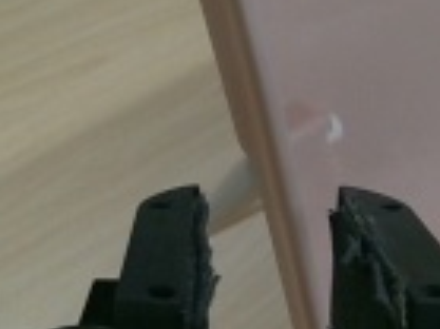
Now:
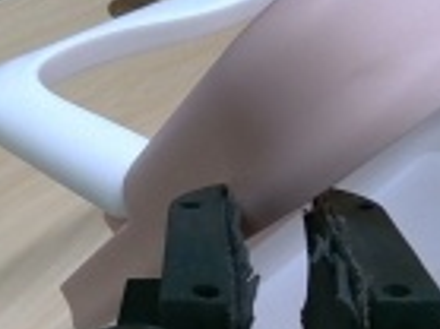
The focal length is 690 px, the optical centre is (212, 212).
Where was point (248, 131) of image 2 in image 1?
moved
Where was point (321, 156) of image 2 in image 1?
moved
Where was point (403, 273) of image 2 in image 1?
on the gripper
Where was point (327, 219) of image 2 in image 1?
on the gripper
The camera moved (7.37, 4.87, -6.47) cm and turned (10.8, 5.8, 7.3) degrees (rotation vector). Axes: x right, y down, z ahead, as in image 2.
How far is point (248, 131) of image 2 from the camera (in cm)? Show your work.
Same point in image 1: it moved, so can't triangulate
Depth by eye ≈ 10.8 cm
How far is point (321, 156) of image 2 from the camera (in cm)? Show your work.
Same point in image 1: it moved, so can't triangulate
Depth by eye ≈ 10.2 cm
